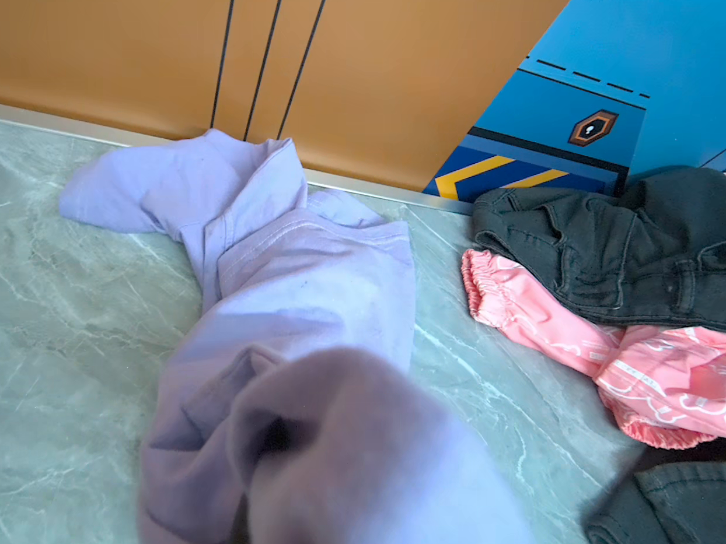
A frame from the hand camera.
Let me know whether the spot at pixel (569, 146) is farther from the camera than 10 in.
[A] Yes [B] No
A
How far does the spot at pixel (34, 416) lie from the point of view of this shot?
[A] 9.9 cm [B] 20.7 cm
B
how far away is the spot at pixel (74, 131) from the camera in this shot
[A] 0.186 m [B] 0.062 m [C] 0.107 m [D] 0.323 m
D
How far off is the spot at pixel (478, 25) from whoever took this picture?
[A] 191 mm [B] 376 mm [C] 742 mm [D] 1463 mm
B
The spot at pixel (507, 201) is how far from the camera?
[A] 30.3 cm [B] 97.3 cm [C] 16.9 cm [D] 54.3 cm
D
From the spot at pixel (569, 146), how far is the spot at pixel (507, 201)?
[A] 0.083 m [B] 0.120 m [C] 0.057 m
A
